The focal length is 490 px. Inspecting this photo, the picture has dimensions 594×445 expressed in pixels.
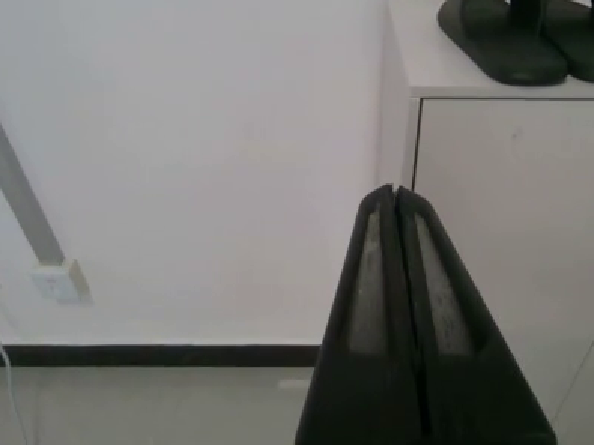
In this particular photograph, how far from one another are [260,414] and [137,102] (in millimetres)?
503

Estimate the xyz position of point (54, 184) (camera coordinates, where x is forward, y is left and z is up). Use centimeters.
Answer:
(64.7, 29.8, 4.8)

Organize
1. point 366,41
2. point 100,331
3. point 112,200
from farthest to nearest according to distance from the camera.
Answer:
point 100,331 > point 112,200 > point 366,41

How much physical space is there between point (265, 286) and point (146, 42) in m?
0.36

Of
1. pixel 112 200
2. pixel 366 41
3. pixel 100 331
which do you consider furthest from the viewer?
pixel 100 331

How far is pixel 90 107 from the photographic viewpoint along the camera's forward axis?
57.9 centimetres

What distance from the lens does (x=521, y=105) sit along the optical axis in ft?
0.99

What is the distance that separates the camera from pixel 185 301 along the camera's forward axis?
2.511 ft

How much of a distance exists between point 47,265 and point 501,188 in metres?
0.62

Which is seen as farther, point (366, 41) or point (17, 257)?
point (17, 257)

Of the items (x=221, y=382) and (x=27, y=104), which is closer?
(x=27, y=104)

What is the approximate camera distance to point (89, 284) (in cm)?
75.3

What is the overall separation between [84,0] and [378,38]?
0.29 metres

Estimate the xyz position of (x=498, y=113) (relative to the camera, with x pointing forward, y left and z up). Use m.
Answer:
(0.307, -0.131, 0.071)

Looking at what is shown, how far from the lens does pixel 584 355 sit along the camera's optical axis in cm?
46.7

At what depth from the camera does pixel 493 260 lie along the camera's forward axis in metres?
0.39

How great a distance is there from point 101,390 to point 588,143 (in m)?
0.80

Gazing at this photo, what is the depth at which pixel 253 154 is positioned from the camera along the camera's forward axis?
602 millimetres

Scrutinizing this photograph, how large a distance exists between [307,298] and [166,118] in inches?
13.02

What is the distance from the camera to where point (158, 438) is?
77.8 centimetres

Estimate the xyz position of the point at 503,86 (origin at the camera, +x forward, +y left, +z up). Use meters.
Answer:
(0.298, -0.131, 0.087)

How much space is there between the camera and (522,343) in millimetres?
458

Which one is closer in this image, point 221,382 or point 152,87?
point 152,87
